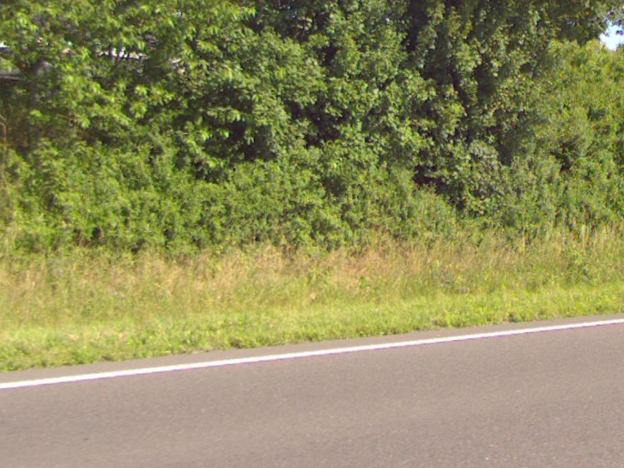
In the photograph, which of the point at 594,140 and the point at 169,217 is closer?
the point at 169,217

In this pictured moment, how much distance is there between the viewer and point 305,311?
9.01m

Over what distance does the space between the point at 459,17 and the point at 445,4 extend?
962 mm

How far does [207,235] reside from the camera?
1204 centimetres

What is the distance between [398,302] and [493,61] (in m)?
5.62

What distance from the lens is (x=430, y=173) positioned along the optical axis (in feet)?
48.2

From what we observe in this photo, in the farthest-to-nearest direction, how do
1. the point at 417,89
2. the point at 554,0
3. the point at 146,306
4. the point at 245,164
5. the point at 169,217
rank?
the point at 554,0
the point at 417,89
the point at 245,164
the point at 169,217
the point at 146,306

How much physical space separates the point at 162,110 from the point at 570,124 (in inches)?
307

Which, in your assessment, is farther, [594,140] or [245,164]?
[594,140]

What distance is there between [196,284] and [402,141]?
5.75m

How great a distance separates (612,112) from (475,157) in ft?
13.3

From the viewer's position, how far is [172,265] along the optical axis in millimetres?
11231

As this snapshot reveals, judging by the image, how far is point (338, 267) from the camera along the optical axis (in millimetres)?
11611

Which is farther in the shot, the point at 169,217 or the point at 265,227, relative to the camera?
the point at 265,227

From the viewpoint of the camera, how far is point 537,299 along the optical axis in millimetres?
10169

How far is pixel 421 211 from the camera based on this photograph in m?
13.7

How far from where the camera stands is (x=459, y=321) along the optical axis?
8746mm

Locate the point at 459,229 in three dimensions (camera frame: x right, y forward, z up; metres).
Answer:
(2.43, 13.80, 0.06)

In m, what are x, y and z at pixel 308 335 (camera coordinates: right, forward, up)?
(-0.02, 8.06, -0.92)

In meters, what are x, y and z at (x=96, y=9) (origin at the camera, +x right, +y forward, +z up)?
(-2.98, 11.89, 3.01)

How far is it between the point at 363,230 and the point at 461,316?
13.6 ft

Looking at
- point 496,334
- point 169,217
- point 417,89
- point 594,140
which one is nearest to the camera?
point 496,334

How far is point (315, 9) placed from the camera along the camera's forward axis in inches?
539
